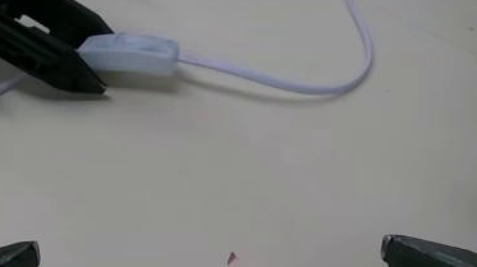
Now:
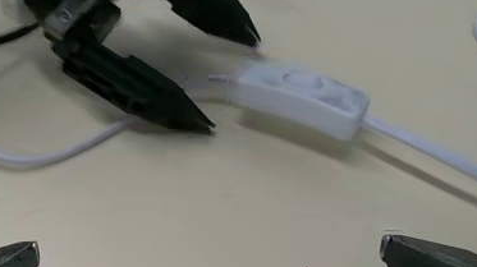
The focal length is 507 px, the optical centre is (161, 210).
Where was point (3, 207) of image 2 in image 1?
out of view
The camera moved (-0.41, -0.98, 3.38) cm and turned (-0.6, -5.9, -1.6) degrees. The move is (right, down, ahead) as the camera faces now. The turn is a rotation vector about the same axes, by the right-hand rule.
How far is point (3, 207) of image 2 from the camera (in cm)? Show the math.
In image 1: out of view, so can't triangulate
Depth by eye ~ 23.2 cm
